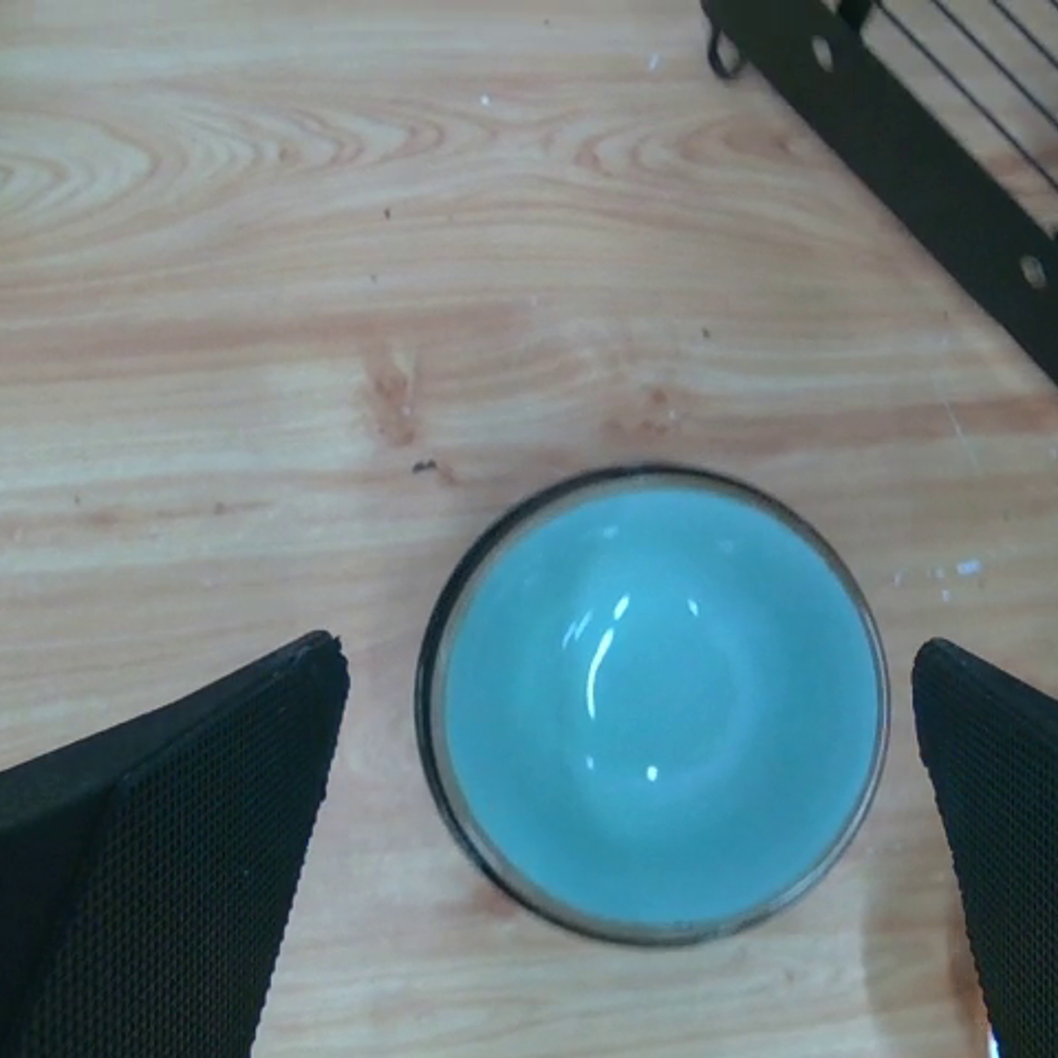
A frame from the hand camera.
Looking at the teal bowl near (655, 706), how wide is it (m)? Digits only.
0.124
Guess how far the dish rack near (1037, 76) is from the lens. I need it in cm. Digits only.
36.6
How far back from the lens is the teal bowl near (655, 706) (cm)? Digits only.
28.9
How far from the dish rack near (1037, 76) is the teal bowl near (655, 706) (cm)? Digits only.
28.6
